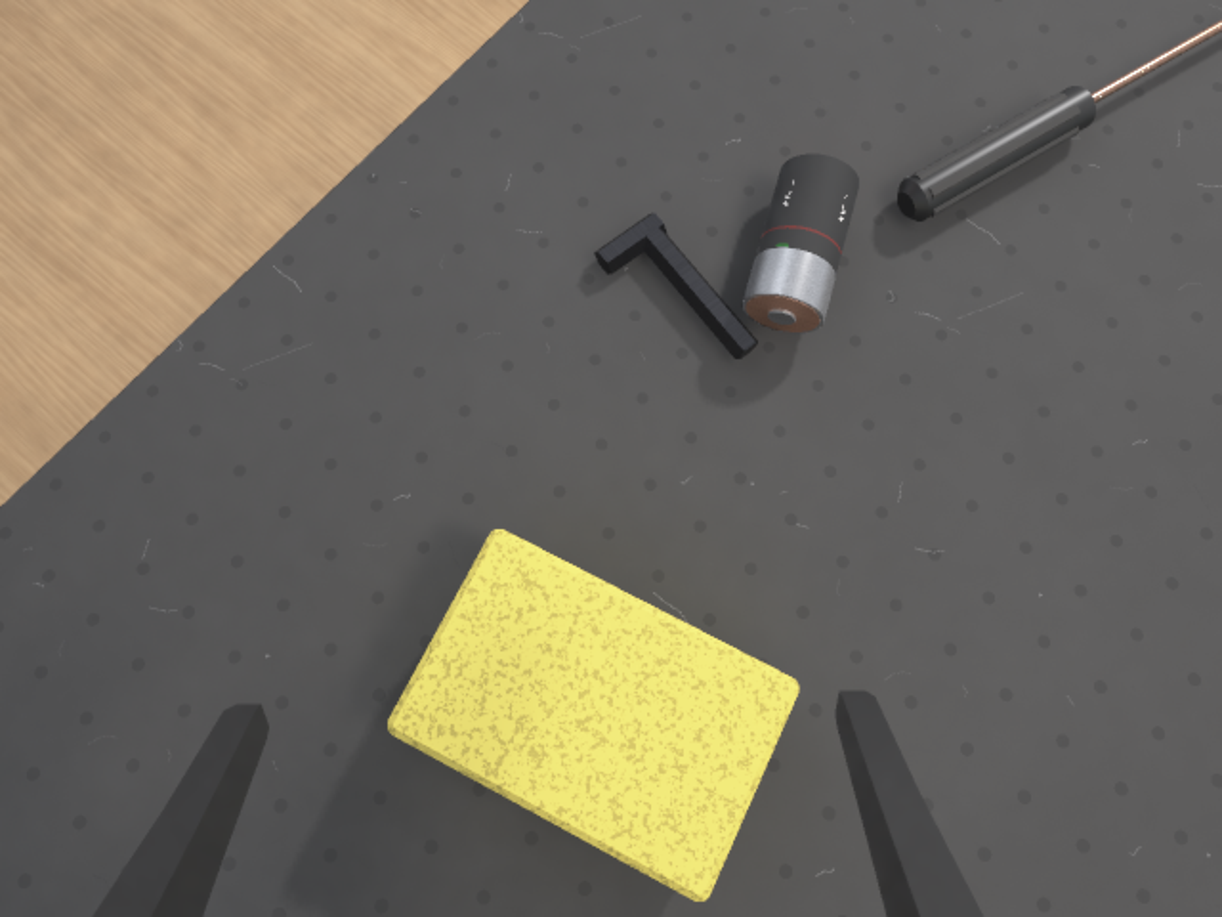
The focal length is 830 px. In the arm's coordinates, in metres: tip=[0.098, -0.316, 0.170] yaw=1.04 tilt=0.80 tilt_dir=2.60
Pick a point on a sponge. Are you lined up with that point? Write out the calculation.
Sponge: at (596, 713)
Where the gripper would land if lowered straight down: (574, 686)
Error right in the picture ≈ 0.005 m
Error up in the picture ≈ -0.007 m
Picture right, in the arm's axes = (cos(yaw), sin(yaw)) = (cos(1.04), sin(1.04)) = (0.506, 0.862)
Picture up, in the arm's axes = (-sin(yaw), cos(yaw)) = (-0.862, 0.506)
Move = error right × picture right + error up × picture up = 0.005 × (0.506, 0.862) + (-0.007) × (-0.862, 0.506) = (0.009, 0.001) m
Goal = tip + move = (0.098, -0.316) + (0.009, 0.001) = (0.107, -0.315) m
Length of the move = √(0.009² + 0.001²) = 0.009 m
Lined up (within 0.02 m)? 0.009 < 0.02, so yes
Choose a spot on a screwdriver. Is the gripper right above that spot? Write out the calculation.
Screwdriver: at (1016, 142)
Where the gripper would land if lowered straight down: (574, 686)
Error right in the picture ≈ 0.145 m
Error up in the picture ≈ 0.168 m
Picture right, in the arm's axes = (cos(yaw), sin(yaw)) = (cos(1.04), sin(1.04)) = (0.506, 0.862)
Picture up, in the arm's axes = (-sin(yaw), cos(yaw)) = (-0.862, 0.506)
Move = error right × picture right + error up × picture up = 0.145 × (0.506, 0.862) + 0.168 × (-0.862, 0.506) = (-0.071, 0.210) m
Goal = tip + move = (0.098, -0.316) + (-0.071, 0.210) = (0.027, -0.106) m
Length of the move = √((-0.071)² + 0.210²) = 0.222 m
Lined up (within 0.02 m)? 0.222 ≥ 0.02, so no
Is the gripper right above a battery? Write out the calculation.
Battery: at (802, 243)
Where the gripper would land if lowered straight down: (574, 686)
Error right in the picture ≈ 0.070 m
Error up in the picture ≈ 0.128 m
Picture right, in the arm's axes = (cos(yaw), sin(yaw)) = (cos(1.04), sin(1.04)) = (0.506, 0.862)
Picture up, in the arm's axes = (-sin(yaw), cos(yaw)) = (-0.862, 0.506)
Move = error right × picture right + error up × picture up = 0.070 × (0.506, 0.862) + 0.128 × (-0.862, 0.506) = (-0.075, 0.125) m
Goal = tip + move = (0.098, -0.316) + (-0.075, 0.125) = (0.023, -0.191) m
Length of the move = √((-0.075)² + 0.125²) = 0.146 m
Lined up (within 0.02 m)? 0.146 ≥ 0.02, so no
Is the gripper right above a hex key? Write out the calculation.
Hex key: at (682, 279)
Where the gripper would land if lowered straight down: (574, 686)
Error right in the picture ≈ 0.035 m
Error up in the picture ≈ 0.125 m
Picture right, in the arm's axes = (cos(yaw), sin(yaw)) = (cos(1.04), sin(1.04)) = (0.506, 0.862)
Picture up, in the arm's axes = (-sin(yaw), cos(yaw)) = (-0.862, 0.506)
Move = error right × picture right + error up × picture up = 0.035 × (0.506, 0.862) + 0.125 × (-0.862, 0.506) = (-0.090, 0.093) m
Goal = tip + move = (0.098, -0.316) + (-0.090, 0.093) = (0.008, -0.223) m
Length of the move = √((-0.090)² + 0.093²) = 0.129 m
Lined up (within 0.02 m)? 0.129 ≥ 0.02, so no
